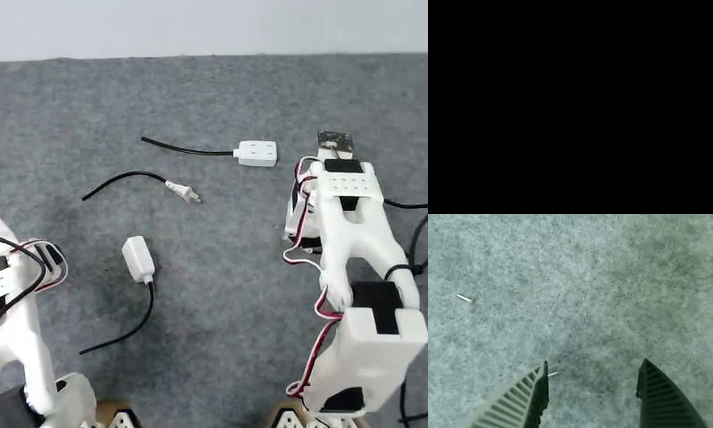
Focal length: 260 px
Query: For this image, is the small metal pin at [464, 298] less than 250 millimeters away from the camera? Reply YES or NO.
Result: YES.
Query: Along the viewing direction, how far away is the spot at pixel [611, 238] in mm?
Result: Around 126 millimeters.
Query: distance from camera to the spot at pixel [593, 383] in mm?
Result: Around 128 millimeters.
Query: need distance the small metal pin at [464, 298] to the spot at pixel [563, 224]
In mm, please.
Result: Around 59 millimeters.
Query: Give me the depth of the spot at pixel [653, 256]. In mm, please.
Result: Around 127 millimeters.
Query: Estimate the camera's range to the spot at pixel [618, 309]. In mm, please.
Result: Around 128 millimeters.
